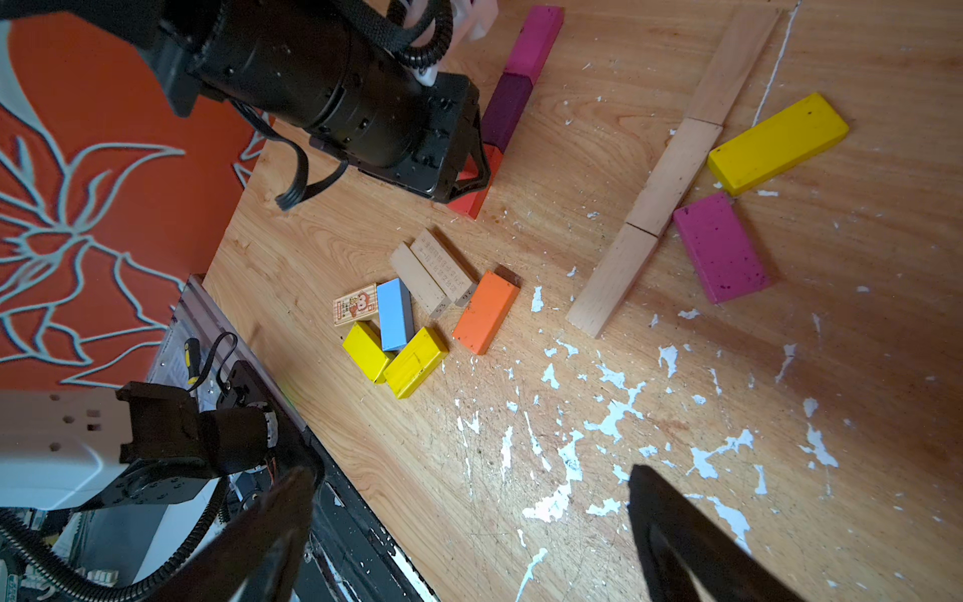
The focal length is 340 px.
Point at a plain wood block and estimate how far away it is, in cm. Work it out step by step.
Pixel: (603, 293)
Opposite edges: (595, 268), (628, 289)
Apparent size = sqrt((628 - 595)**2 + (289 - 268)**2) = 39 px
Actual size ~ 2.6 cm
Distance from the camera = focal length * actual size / apparent size = 340 * 2.6 / 39 = 22.7 cm
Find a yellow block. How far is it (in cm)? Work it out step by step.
Pixel: (804, 128)
Opposite edges: (764, 121), (790, 167)
Apparent size = sqrt((790 - 764)**2 + (167 - 121)**2) = 53 px
Actual size ~ 3.1 cm
Distance from the camera = focal length * actual size / apparent size = 340 * 3.1 / 53 = 19.9 cm
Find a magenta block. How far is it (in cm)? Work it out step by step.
Pixel: (720, 249)
Opposite edges: (699, 200), (741, 295)
Apparent size = sqrt((741 - 699)**2 + (295 - 200)**2) = 104 px
Actual size ~ 6.0 cm
Distance from the camera = focal length * actual size / apparent size = 340 * 6.0 / 104 = 19.6 cm
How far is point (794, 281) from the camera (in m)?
0.199
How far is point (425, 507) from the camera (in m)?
0.284
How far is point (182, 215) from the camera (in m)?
0.489
